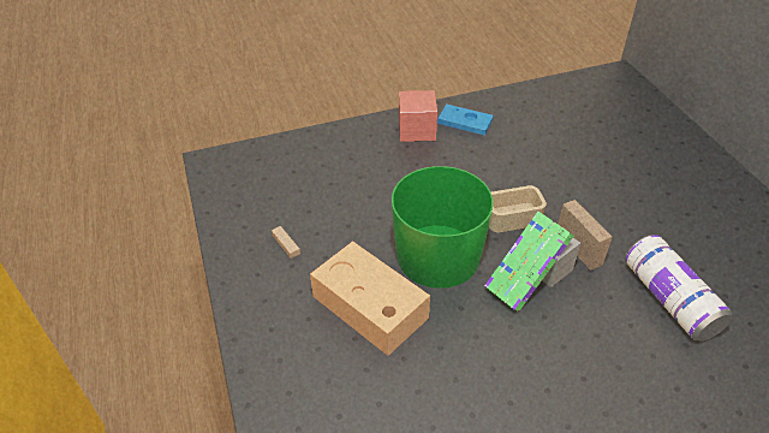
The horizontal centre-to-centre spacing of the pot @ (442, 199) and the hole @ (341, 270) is 13.8cm.
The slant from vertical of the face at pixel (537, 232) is 48 degrees.
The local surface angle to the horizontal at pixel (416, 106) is 2 degrees.
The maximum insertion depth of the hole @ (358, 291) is 0.5cm.
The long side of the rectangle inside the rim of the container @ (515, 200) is 6.7cm.
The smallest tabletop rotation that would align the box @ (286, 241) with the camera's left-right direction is 55 degrees.
